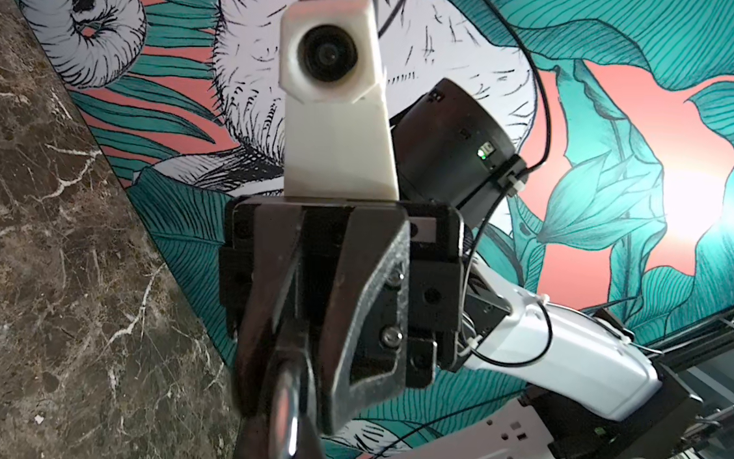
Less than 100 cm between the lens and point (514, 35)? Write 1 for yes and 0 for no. 1
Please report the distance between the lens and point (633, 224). 78.1 cm
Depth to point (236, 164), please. 66.7 cm
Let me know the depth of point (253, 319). 12.0 cm
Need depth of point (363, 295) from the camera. 13.5 cm
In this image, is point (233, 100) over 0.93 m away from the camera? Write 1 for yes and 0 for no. 0
